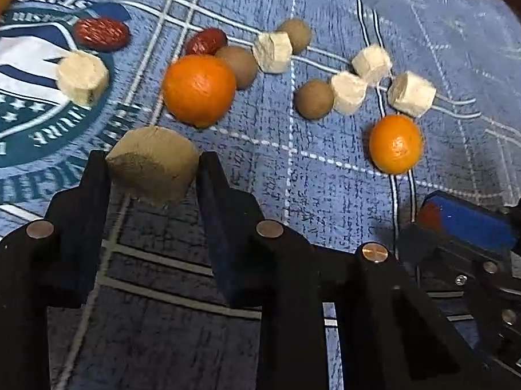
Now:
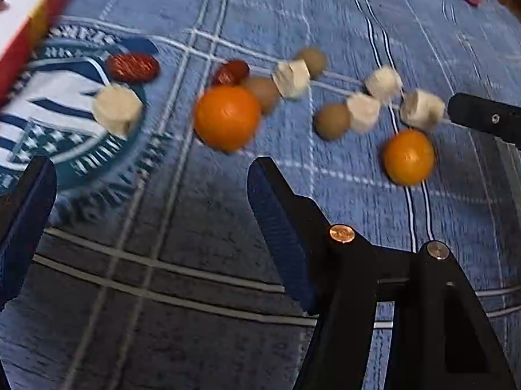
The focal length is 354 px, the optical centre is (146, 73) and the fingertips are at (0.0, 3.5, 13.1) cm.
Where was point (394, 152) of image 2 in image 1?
[380, 137]
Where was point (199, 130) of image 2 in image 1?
[168, 102]
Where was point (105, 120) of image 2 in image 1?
[68, 89]
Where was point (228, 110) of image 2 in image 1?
[200, 83]
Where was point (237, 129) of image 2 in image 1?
[210, 103]
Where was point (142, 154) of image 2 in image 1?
[106, 126]
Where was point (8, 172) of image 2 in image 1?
out of view
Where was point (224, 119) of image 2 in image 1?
[196, 92]
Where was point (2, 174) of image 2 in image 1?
out of view
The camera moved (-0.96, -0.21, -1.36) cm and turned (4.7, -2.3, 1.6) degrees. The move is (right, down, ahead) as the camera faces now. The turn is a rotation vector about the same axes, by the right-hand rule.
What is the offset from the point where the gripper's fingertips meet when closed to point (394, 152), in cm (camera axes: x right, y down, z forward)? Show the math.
Same point in image 1: (380, 137)
Lens distortion: too large to triangulate
Depth ≈ 16.1 cm
Right of the camera ≈ 14.1 cm
Down from the camera ≈ 4.5 cm
Offset = (right, down, depth) − fingertips = (14.1, 4.5, 16.1) − (0.0, 3.5, 13.1) = (14.1, 1.0, 3.0) cm
Would closing now pinch that exact spot? no
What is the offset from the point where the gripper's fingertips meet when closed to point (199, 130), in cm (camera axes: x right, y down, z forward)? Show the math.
Same point in image 1: (168, 102)
Lens distortion: too large to triangulate
Depth ≈ 17.3 cm
Right of the camera = (x − centre x) × depth / focal length = (199 − 146) × 17.3 / 354 = 2.6 cm
Down from the camera = (y − centre y) × depth / focal length = (130 − 73) × 17.3 / 354 = 2.8 cm
Offset = (right, down, depth) − fingertips = (2.6, 2.8, 17.3) − (0.0, 3.5, 13.1) = (2.6, -0.7, 4.2) cm
Would closing now pinch that exact spot? no
